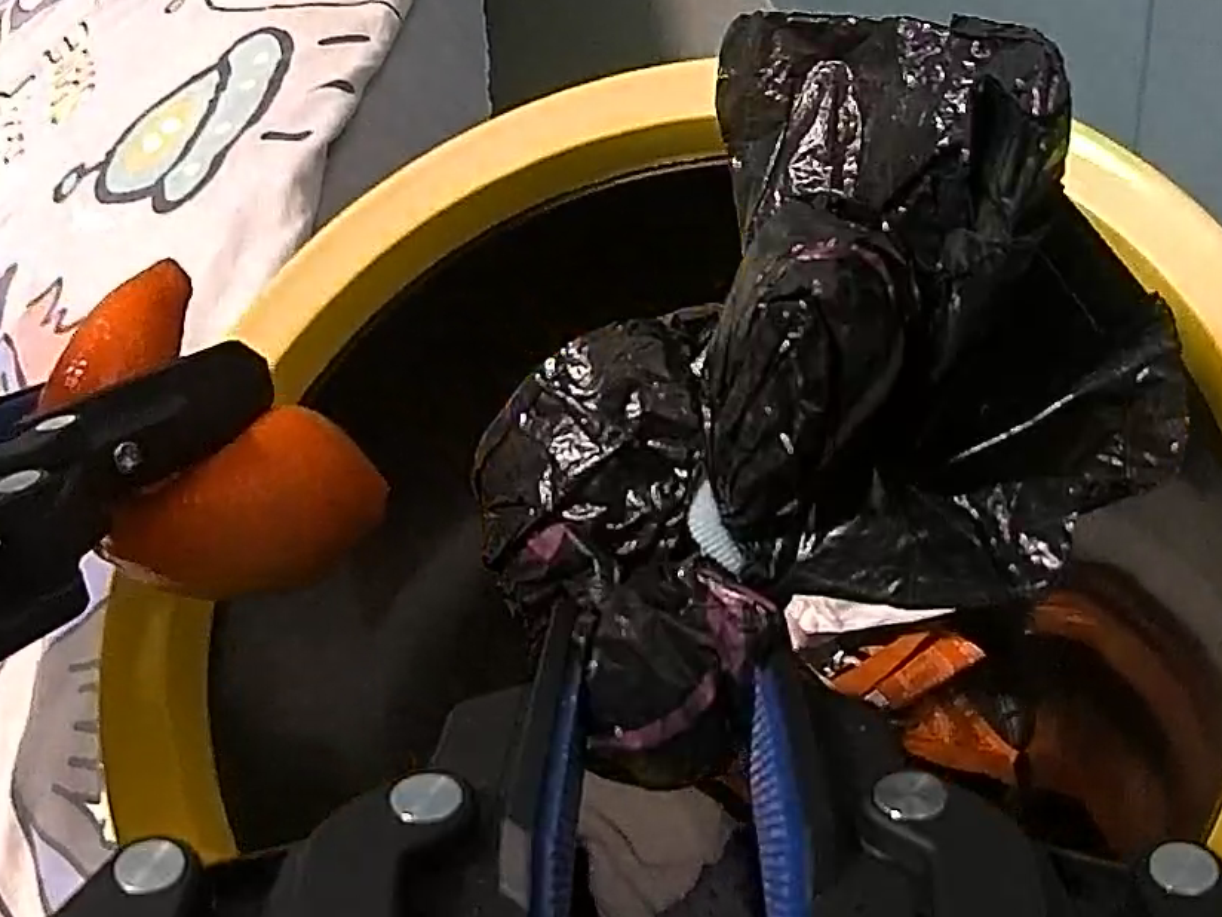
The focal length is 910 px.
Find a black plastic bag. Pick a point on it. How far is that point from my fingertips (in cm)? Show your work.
Where the fingertips would meet: at (675, 640), depth: about 12.9 cm
Black plastic bag: at (929, 373), depth: about 10.8 cm
Ahead = object depth - fingertip depth = 10.8 - 12.9 = -2.1 cm
Right of the fingertips: about 3.1 cm
Down from the fingertips: about -3.8 cm
Total distance = sqrt(ahead^2 + right^2 + down^2) = sqrt((-2.1)^2 + 3.1^2 + (-3.8)^2) = 5.3 cm
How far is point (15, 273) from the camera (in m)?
0.429
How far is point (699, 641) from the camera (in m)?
0.107
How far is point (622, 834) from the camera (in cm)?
32.4
